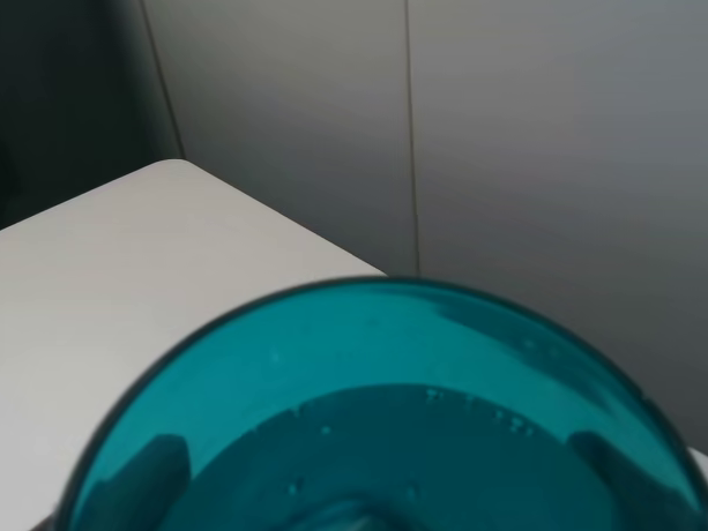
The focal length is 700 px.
What depth would a depth sensor at the camera report for point <388, 42> in cm? 59.5 centimeters
How much distance separates the camera from point <586, 193> in cm? 52.3 centimeters
Depth check: which is nearer the camera, point <53, 442> or point <20, 288>? point <53, 442>
Point <604, 131> is how far from the camera in cm? 48.8 centimeters
Need depth of point <527, 79> from the camera. Answer in cm. 51.2 centimeters
